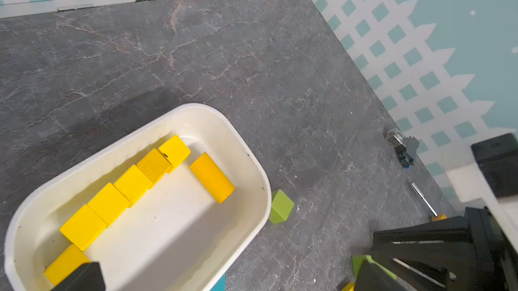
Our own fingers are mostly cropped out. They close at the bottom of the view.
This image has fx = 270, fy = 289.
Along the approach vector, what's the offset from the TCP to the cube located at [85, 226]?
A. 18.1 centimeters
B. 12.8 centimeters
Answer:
B.
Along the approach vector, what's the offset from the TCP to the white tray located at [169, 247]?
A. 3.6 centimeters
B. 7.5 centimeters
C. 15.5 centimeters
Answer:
C.
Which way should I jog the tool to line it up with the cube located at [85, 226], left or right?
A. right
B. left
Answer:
B.
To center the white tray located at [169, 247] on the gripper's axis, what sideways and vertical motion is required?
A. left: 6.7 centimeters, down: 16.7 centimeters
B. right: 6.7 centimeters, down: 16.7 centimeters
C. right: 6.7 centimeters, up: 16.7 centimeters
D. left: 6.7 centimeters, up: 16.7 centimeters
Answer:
A.
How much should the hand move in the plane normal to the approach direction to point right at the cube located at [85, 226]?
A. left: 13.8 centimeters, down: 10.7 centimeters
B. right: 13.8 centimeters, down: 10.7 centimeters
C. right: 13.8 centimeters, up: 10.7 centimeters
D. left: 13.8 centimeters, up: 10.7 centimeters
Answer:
A.
